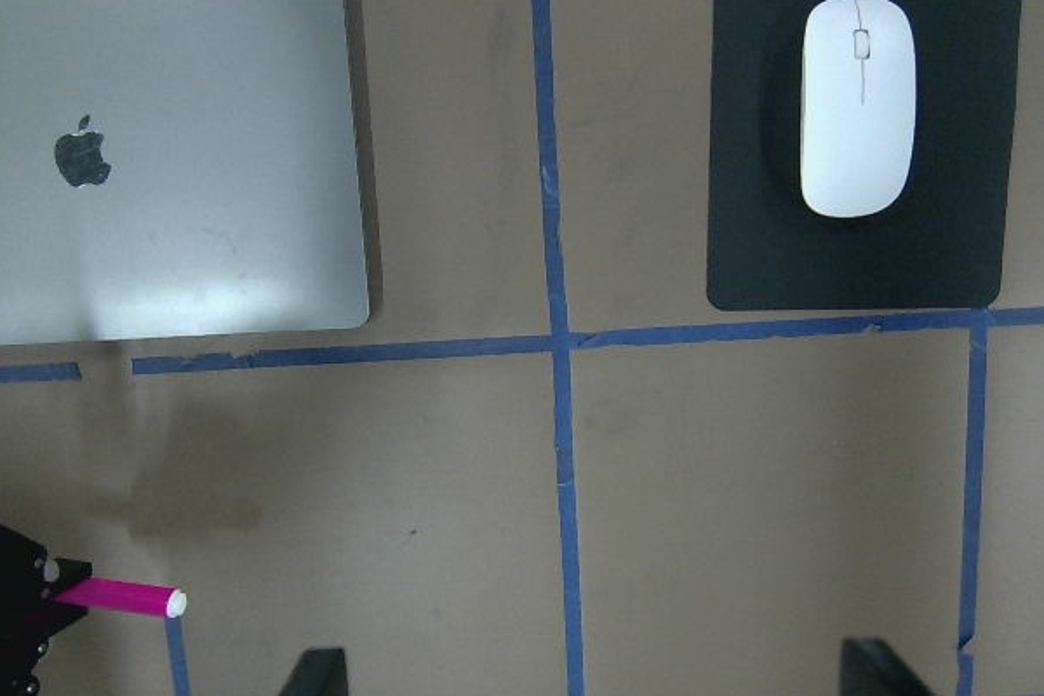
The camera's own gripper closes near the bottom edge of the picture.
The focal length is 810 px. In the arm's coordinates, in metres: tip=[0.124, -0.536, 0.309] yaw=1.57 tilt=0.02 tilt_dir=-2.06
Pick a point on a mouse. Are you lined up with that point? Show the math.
Mouse: pixel (860, 49)
Going straight down, the gripper lands at: (562, 420)
Gap right in the picture ≈ 0.156 m
Gap up in the picture ≈ 0.196 m
Picture right, in the arm's axes = (cos(yaw), sin(yaw)) = (cos(1.57), sin(1.57)) = (0.001, 1.000)
Picture up, in the arm's axes = (-sin(yaw), cos(yaw)) = (-1.000, 0.001)
Move = gap right × picture right + gap up × picture up = 0.156 × (0.001, 1.000) + 0.196 × (-1.000, 0.001) = (-0.196, 0.156) m
New position = tip + move = (0.124, -0.536) + (-0.196, 0.156) = (-0.072, -0.380) m
Distance to move = √((-0.196)² + 0.156²) = 0.251 m
Lined up (within 0.02 m)? 0.251 ≥ 0.02, so no
